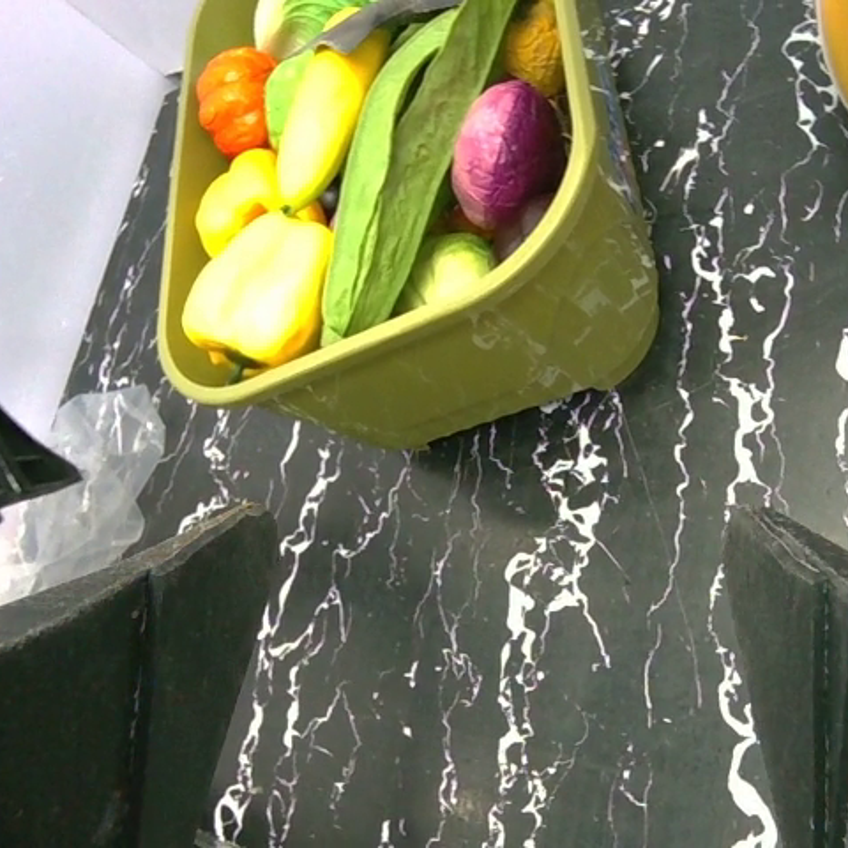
Q1. From this vantage point, how far off is the yellow banana at (322, 115), in centimeters?
A1. approx. 40.9 cm

Q2. Should the hand be moved left or right to match up with the yellow banana at (322, 115)?
A2. left

